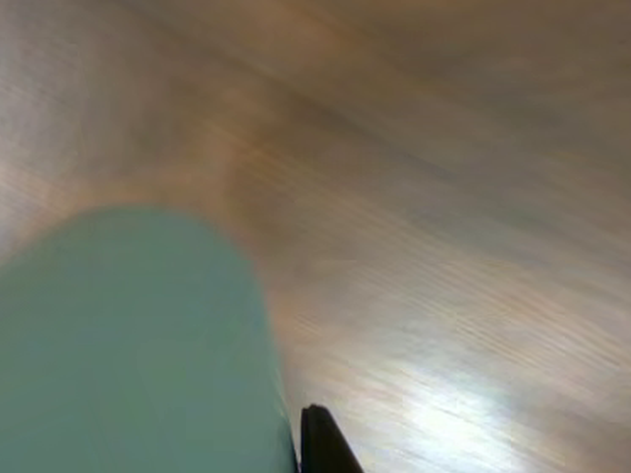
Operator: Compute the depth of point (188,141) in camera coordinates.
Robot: Point (188,141) sits about 15.4 cm away.
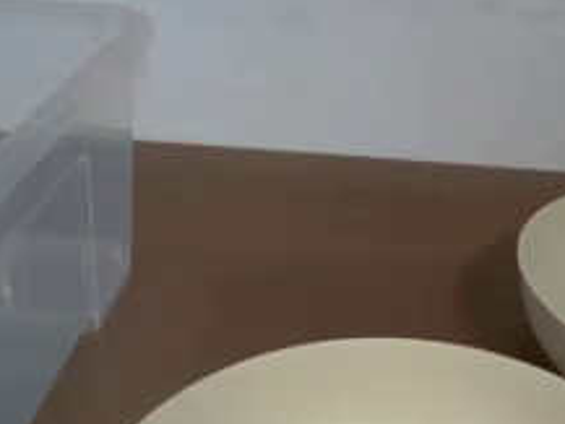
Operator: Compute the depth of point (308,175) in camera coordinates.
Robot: Point (308,175) sits about 59.5 cm away.
